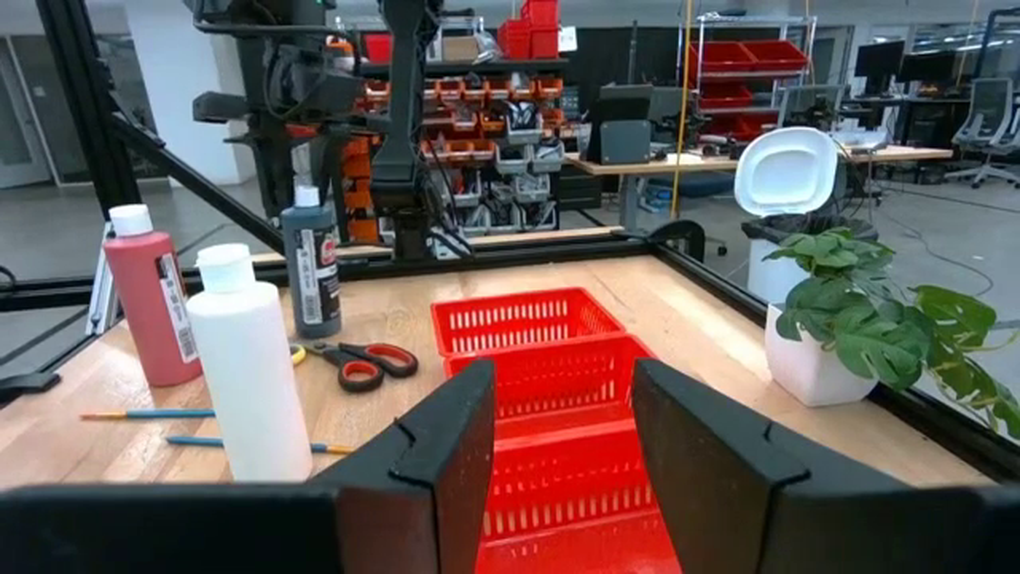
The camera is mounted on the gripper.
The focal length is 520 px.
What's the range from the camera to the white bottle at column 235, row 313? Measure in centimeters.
29 centimeters.
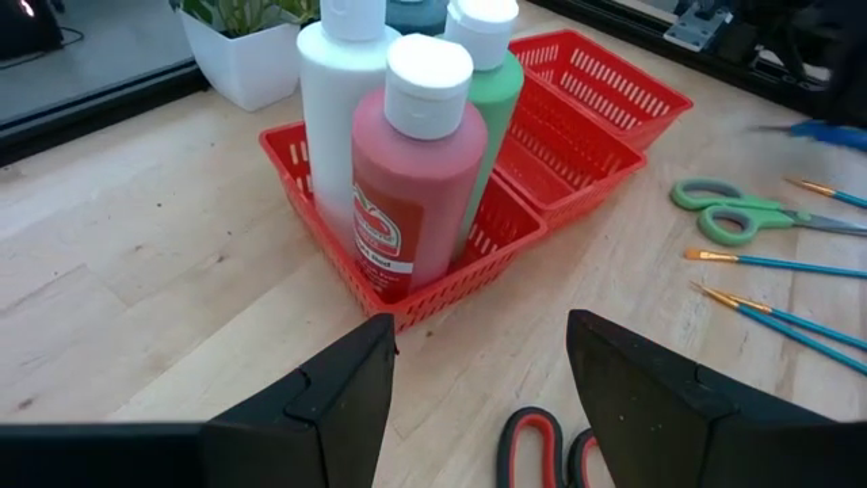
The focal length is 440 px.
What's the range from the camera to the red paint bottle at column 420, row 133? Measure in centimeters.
15 centimeters.
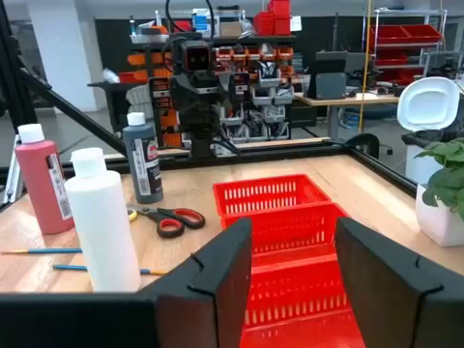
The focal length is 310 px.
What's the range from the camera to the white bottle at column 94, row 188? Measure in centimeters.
29 centimeters.
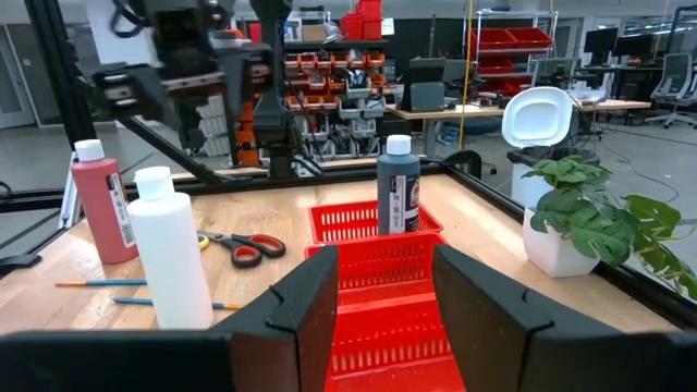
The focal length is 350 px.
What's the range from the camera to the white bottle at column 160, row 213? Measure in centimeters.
29 centimeters.
